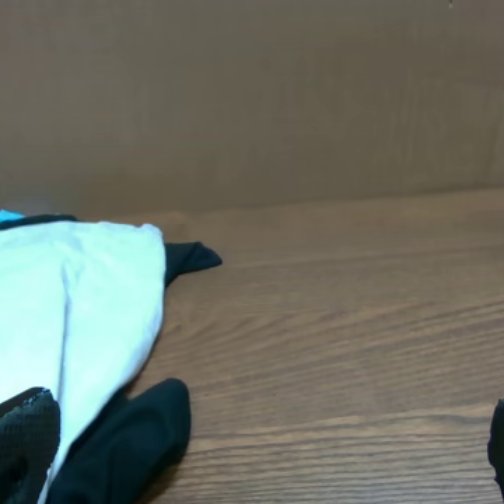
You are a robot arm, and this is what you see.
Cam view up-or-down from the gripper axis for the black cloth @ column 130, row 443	Down.
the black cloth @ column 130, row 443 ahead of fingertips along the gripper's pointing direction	11 centimeters.
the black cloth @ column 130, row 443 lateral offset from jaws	Left: 8 centimeters.
